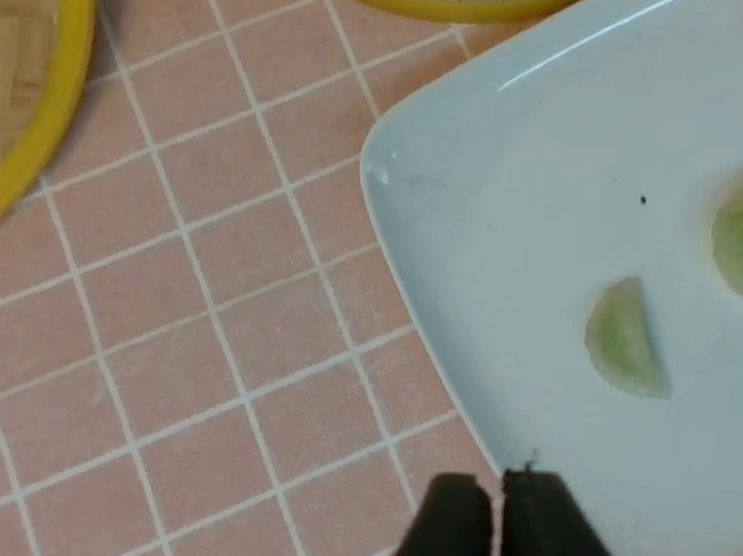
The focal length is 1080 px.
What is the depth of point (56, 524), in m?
0.427
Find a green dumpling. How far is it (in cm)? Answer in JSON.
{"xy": [617, 337], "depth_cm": 43.5}
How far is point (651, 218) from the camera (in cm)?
45.0
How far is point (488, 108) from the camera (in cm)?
45.9
